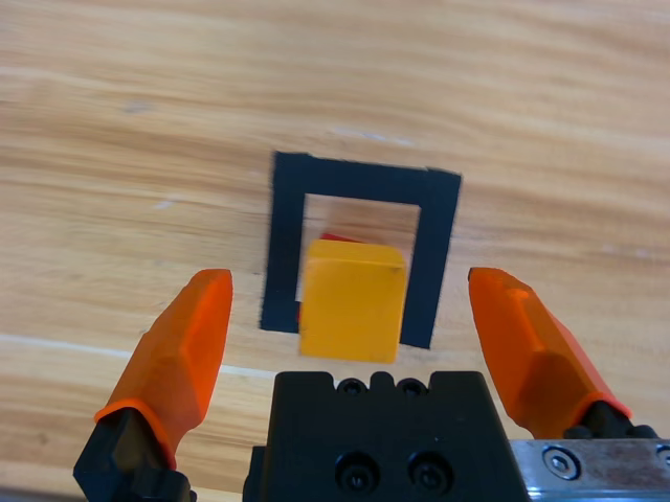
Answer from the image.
farther from viewpoint the surface at (283, 480) vs the surface at (437, 345):
The surface at (437, 345)
farther object (the surface at (542, 419) | the surface at (562, 174)):
The surface at (562, 174)
depth of the surface at (485, 123):
25.2 cm
depth reading for the surface at (286, 255):
26.9 cm
range to the surface at (428, 187):
25.4 cm
